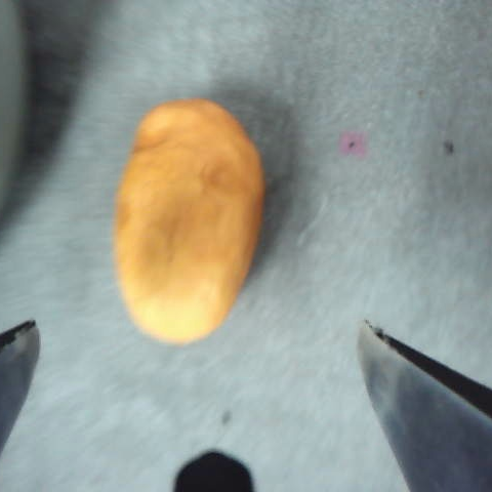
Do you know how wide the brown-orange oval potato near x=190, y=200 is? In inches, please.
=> 2.2in.
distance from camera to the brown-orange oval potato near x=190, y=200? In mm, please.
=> 164mm.
